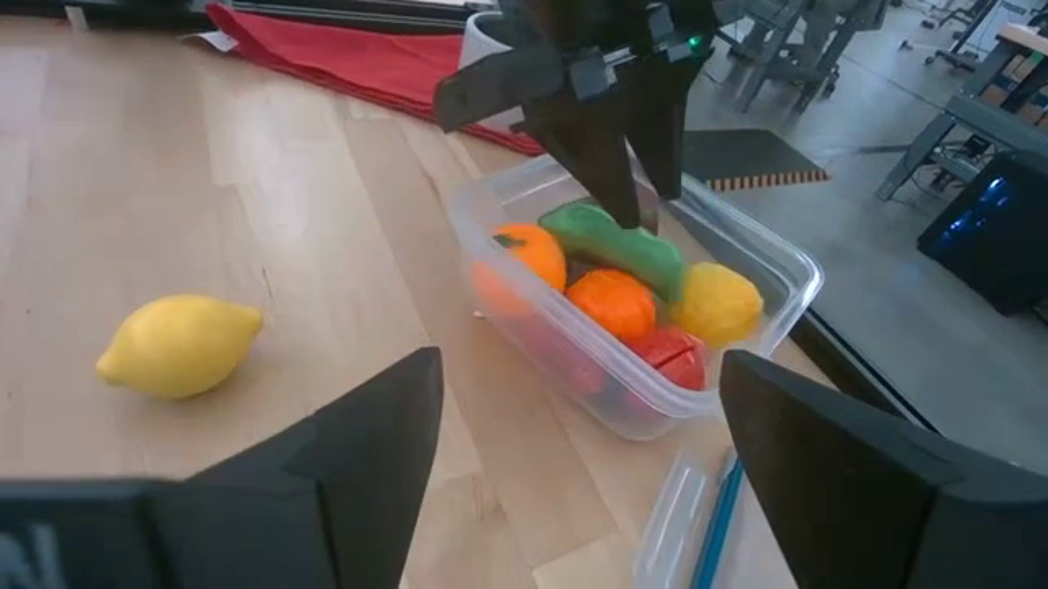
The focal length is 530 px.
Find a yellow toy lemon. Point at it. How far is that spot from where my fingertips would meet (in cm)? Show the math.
Where the fingertips would meet: at (574, 380), depth: about 10.9 cm
Yellow toy lemon: at (180, 344), depth: about 21.8 cm
Forward = object depth - fingertip depth = 21.8 - 10.9 = 10.9 cm
Right of the fingertips: about -15.2 cm
Down from the fingertips: about 0.4 cm
Straight-line distance = sqrt(forward^2 + right^2 + down^2) = sqrt(10.9^2 + (-15.2)^2 + 0.4^2) = 18.7 cm
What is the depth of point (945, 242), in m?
2.25
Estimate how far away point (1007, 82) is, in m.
2.26
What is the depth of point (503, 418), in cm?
27.1
